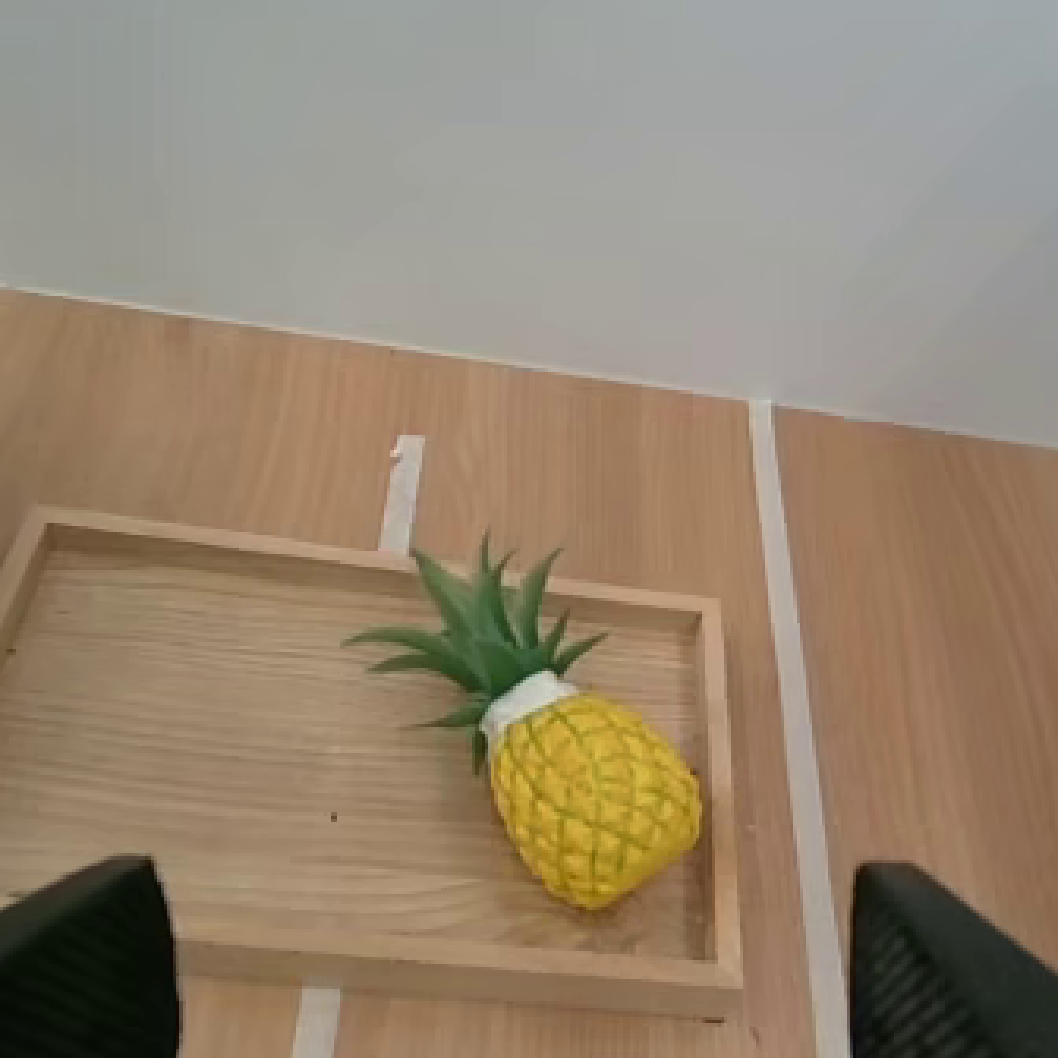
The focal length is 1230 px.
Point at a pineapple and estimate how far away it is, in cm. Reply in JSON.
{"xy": [596, 795], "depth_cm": 36.8}
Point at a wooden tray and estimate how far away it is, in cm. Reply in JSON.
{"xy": [155, 697], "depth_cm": 42.0}
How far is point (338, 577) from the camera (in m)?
0.460
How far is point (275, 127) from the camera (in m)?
0.490
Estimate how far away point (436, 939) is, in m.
0.369
